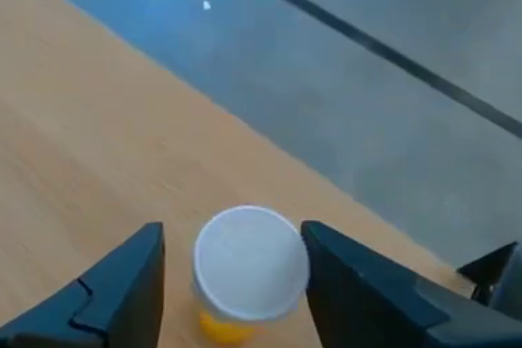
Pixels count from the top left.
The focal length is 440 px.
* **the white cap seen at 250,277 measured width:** 24mm
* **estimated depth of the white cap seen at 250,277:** 92mm
